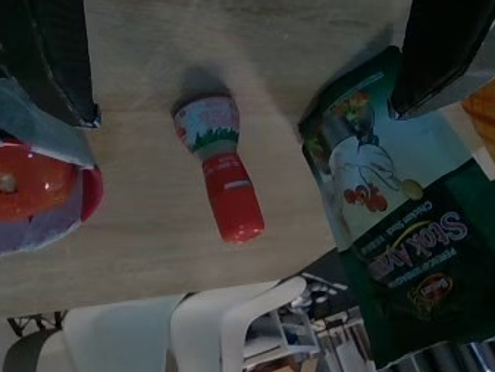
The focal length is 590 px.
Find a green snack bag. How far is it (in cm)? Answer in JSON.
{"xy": [444, 259], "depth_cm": 35.4}
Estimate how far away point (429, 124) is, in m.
0.349
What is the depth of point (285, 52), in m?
0.350
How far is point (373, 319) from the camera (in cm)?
42.2
